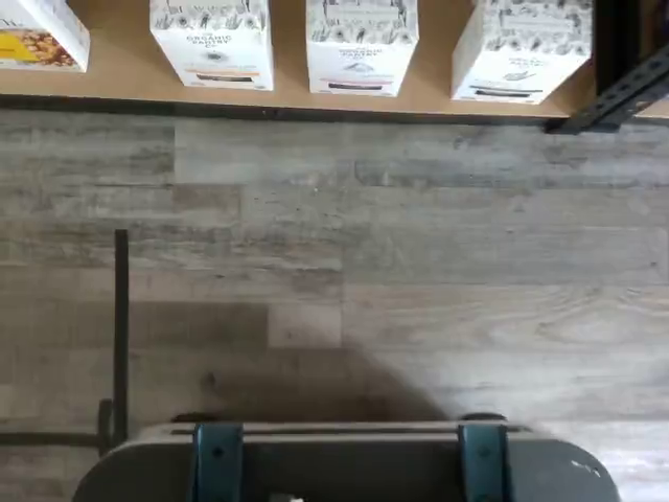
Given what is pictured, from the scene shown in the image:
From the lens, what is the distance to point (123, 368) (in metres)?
0.904

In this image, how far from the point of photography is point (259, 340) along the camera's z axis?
0.909 meters

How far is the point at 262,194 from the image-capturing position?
923mm

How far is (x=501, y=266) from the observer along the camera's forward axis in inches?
36.54

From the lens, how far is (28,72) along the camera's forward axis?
0.848 meters

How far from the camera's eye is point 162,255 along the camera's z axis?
0.913m

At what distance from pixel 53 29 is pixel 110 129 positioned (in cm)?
19.8

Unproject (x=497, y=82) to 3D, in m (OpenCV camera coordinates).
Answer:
(0.190, -0.223, 0.784)

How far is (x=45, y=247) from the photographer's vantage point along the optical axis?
909 mm

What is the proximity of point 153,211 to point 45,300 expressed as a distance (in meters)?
0.197

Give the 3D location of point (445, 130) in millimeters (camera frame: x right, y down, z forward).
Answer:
(152, -197, 940)

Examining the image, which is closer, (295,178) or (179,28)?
(179,28)

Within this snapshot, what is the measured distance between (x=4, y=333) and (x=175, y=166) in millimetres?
337

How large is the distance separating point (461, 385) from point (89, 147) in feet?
2.094

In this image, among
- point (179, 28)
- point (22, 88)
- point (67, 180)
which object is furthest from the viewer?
point (67, 180)

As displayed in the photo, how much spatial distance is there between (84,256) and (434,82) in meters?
0.554

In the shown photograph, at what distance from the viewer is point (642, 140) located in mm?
948

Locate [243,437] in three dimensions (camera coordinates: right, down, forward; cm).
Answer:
(-8.9, 15.4, 55.9)

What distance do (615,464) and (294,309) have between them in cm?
51.8

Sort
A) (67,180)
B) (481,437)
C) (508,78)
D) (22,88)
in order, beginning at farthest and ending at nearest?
(67,180) → (22,88) → (508,78) → (481,437)

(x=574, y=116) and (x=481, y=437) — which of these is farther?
(x=574, y=116)

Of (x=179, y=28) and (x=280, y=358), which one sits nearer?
(x=179, y=28)

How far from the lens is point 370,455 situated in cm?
57.4
